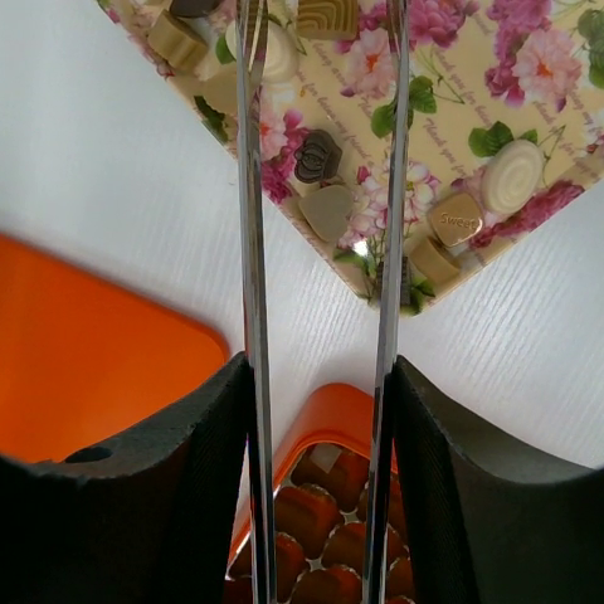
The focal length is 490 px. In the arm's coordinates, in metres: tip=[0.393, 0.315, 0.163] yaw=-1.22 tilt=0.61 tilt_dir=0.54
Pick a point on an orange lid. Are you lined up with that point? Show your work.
Orange lid: at (54, 359)
Spot straight below the gripper: (353, 271)
Gap right in the image ≈ -0.198 m
Gap up in the image ≈ -0.070 m
Image right, in the arm's axes = (cos(yaw), sin(yaw)) = (cos(-1.22), sin(-1.22)) = (0.344, -0.939)
Image up, in the arm's axes = (-sin(yaw), cos(yaw)) = (0.939, 0.344)
Move = gap right · image right + gap up · image up = -0.198 · (0.344, -0.939) + (-0.070) · (0.939, 0.344) = (-0.134, 0.162) m
Target = tip + move = (0.393, 0.315) + (-0.134, 0.162) = (0.259, 0.477) m
Length of the move = √((-0.134)² + 0.162²) = 0.210 m
Lined up (within 0.02 m)? 0.210 ≥ 0.02, so no
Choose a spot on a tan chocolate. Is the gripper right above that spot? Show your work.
Tan chocolate: at (322, 19)
Spot straight below the gripper: (353, 271)
Gap right in the image ≈ -0.015 m
Gap up in the image ≈ 0.119 m
Image right, in the arm's axes = (cos(yaw), sin(yaw)) = (cos(-1.22), sin(-1.22)) = (0.344, -0.939)
Image up, in the arm's axes = (-sin(yaw), cos(yaw)) = (0.939, 0.344)
Move = gap right · image right + gap up · image up = -0.015 · (0.344, -0.939) + 0.119 · (0.939, 0.344) = (0.107, 0.055) m
Target = tip + move = (0.393, 0.315) + (0.107, 0.055) = (0.500, 0.370) m
Length of the move = √(0.107² + 0.055²) = 0.120 m
Lined up (within 0.02 m)? 0.120 ≥ 0.02, so no
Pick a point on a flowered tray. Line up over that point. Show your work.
Flowered tray: at (583, 78)
Spot straight below the gripper: (353, 271)
Gap right in the image ≈ 0.109 m
Gap up in the image ≈ 0.098 m
Image right, in the arm's axes = (cos(yaw), sin(yaw)) = (cos(-1.22), sin(-1.22)) = (0.344, -0.939)
Image up, in the arm's axes = (-sin(yaw), cos(yaw)) = (0.939, 0.344)
Move = gap right · image right + gap up · image up = 0.109 · (0.344, -0.939) + 0.098 · (0.939, 0.344) = (0.130, -0.069) m
Target = tip + move = (0.393, 0.315) + (0.130, -0.069) = (0.523, 0.246) m
Length of the move = √(0.130² + (-0.069)²) = 0.147 m
Lined up before moving (within 0.02 m)? 0.147 ≥ 0.02, so no
